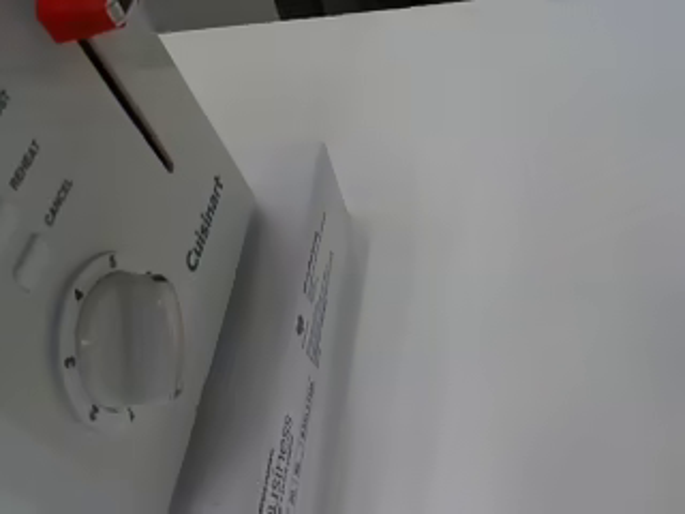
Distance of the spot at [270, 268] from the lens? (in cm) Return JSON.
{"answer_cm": 26.9}

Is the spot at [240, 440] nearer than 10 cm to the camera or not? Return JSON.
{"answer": false}

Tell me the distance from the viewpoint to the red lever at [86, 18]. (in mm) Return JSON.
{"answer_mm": 159}

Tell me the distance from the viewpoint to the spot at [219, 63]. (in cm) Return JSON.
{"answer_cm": 47.1}

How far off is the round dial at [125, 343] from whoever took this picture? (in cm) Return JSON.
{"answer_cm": 18.6}

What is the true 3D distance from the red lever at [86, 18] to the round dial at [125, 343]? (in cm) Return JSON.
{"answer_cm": 8.7}

